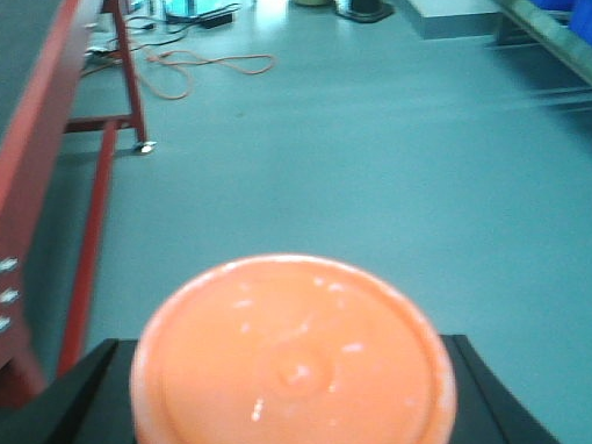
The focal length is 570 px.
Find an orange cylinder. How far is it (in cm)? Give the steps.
Pixel: (295, 387)
Endpoints: (130, 384), (455, 384)
Size in pixels = 455 - 130 = 325 px
Physical size ≈ 5.0 cm
Depth = focal length × physical size / size in pixels = 570 × 5.0 / 325 = 8.8 cm
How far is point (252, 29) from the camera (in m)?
2.904
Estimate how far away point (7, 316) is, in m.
0.640
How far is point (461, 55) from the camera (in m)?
2.650
